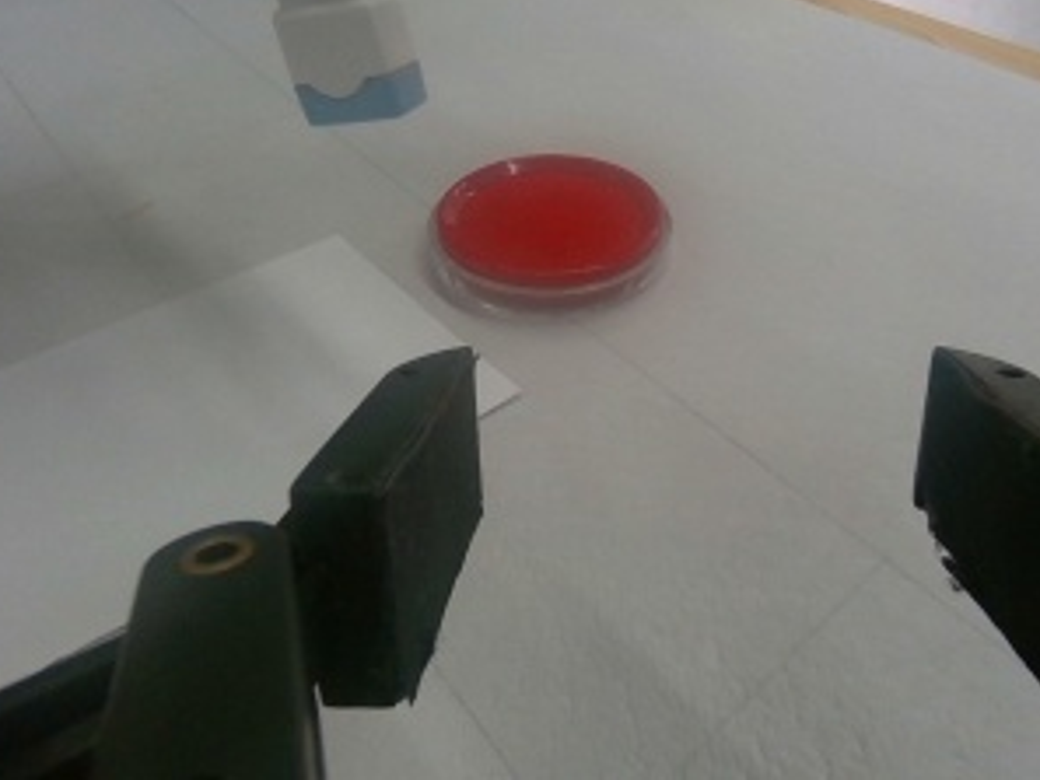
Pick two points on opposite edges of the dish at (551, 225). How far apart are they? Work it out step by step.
Physical span ≈ 7.5 cm
Opposite edges: (435, 230), (667, 230)
Apparent span = 667 - 435 = 232 px
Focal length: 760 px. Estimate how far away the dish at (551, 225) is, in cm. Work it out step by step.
Distance = focal length × physical span / apparent span = 760 × 7.5 / 232 = 24.6 cm
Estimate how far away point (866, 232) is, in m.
0.28
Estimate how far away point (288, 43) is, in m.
0.16
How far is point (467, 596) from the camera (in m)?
0.17
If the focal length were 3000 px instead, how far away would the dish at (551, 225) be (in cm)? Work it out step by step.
Distance = focal length × physical span / apparent span = 3000 × 7.5 / 232 = 97.0 cm
